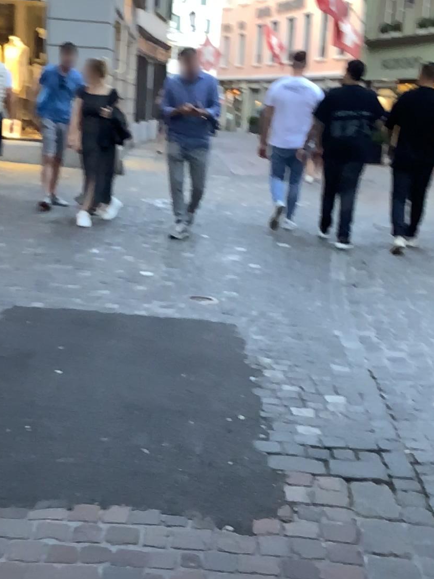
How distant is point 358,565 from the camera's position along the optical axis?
7.76 feet

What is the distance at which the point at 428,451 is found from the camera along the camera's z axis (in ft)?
10.5

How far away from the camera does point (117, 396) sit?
3467mm

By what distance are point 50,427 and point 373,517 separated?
121 centimetres

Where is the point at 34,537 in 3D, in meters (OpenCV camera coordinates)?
(-0.51, 0.69, 2.33)

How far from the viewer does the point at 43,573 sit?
7.11 ft

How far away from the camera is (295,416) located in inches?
136

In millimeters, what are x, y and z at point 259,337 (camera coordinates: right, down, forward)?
(227, 255, 4503)

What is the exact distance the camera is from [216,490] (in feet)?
8.97

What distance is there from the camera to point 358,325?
487 cm

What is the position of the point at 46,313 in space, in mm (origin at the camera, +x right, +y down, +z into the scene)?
(-929, 132, 4579)

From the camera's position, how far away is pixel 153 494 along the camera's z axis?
266 centimetres

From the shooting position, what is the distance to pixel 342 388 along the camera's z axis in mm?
3816
